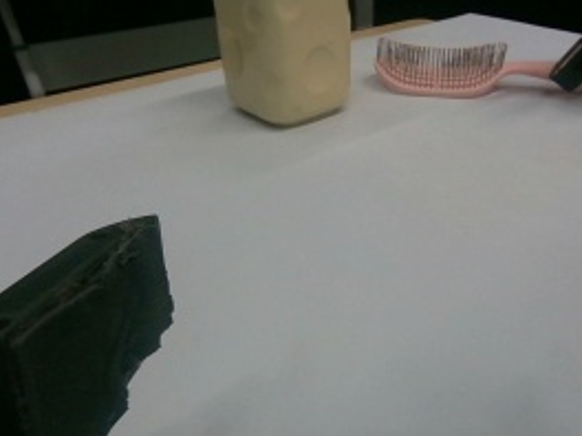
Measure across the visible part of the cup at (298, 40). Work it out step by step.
Physical span ~ 9.8 cm
Edge pixels: (219, 40), (349, 40)
Apparent span = 349 - 219 = 130 px
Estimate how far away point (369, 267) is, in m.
0.232
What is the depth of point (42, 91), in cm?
150.4
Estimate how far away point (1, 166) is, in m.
0.315
